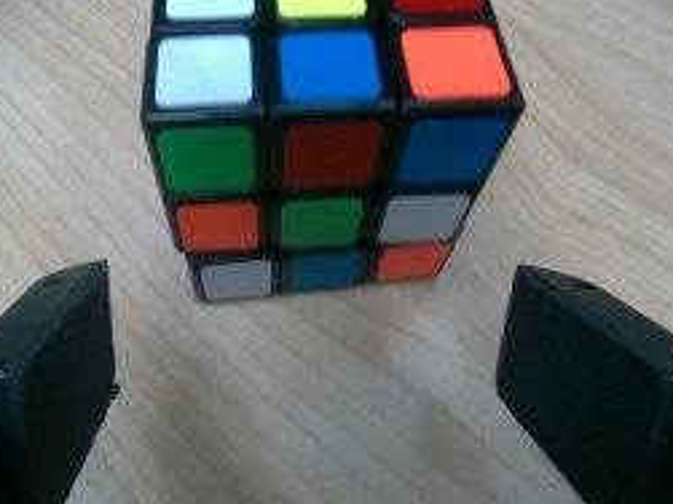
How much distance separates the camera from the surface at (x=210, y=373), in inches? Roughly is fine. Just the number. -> 5
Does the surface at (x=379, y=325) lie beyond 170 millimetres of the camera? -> No.
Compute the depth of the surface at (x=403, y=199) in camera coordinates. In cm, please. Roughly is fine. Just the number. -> 11
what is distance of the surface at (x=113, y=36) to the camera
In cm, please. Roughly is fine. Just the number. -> 17
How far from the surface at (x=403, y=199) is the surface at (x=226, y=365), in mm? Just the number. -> 51
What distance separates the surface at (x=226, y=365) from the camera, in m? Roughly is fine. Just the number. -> 0.12
